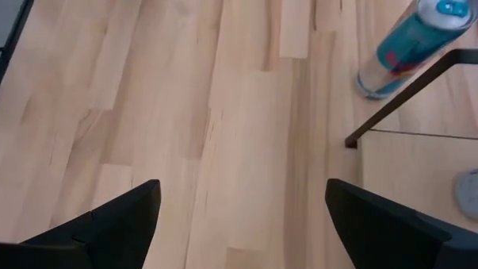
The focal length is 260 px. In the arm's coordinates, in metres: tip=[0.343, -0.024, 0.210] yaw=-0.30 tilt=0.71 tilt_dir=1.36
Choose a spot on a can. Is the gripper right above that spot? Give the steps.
Can: pixel (434, 21)
Where the gripper would land: (244, 219)
Offset right in the picture ≈ 0.170 m
Offset up in the picture ≈ 0.157 m
Picture right, in the arm's axes = (cos(yaw), sin(yaw)) = (cos(-0.30), sin(-0.30)) = (0.955, -0.296)
Picture up, in the arm's axes = (-sin(yaw), cos(yaw)) = (0.296, 0.955)
Move = offset right × picture right + offset up × picture up = 0.170 × (0.955, -0.296) + 0.157 × (0.296, 0.955) = (0.209, 0.100) m
New position = tip + move = (0.343, -0.024) + (0.209, 0.100) = (0.552, 0.076) m
Distance to move = √(0.209² + 0.100²) = 0.232 m
Lined up (within 0.02 m)? 0.232 ≥ 0.02, so no
